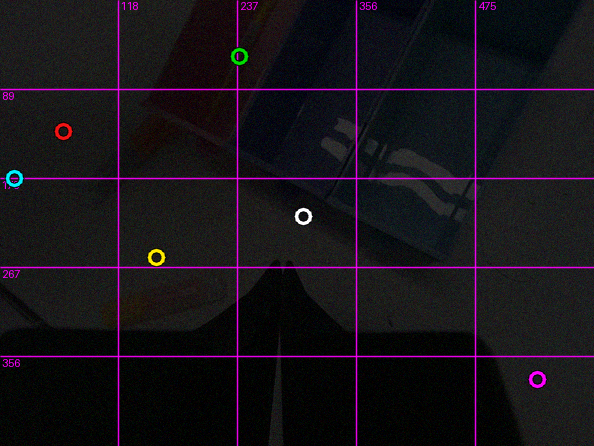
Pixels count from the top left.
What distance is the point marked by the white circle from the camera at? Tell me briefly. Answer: About 29.1 centimetres from the camera.
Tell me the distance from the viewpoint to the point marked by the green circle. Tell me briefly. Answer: About 30.6 centimetres from the camera.
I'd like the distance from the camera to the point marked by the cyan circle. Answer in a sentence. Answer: The depth is 37.5 centimetres.
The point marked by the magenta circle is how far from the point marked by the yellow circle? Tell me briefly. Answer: Around 30.7 centimetres.
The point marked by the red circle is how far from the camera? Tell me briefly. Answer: Around 36.3 centimetres.
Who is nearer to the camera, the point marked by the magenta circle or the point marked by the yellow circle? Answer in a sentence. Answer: It's the point marked by the magenta circle.
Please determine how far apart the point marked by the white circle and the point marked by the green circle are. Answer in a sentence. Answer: I'd say 14.7 centimetres.
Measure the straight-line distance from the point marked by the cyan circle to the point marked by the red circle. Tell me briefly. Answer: Just about 7.6 centimetres.
